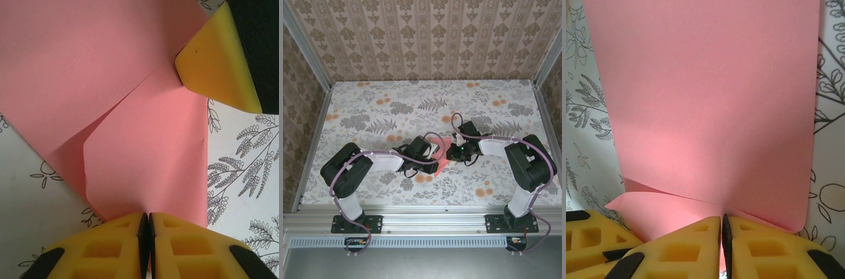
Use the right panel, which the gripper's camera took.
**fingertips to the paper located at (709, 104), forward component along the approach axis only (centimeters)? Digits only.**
1.2

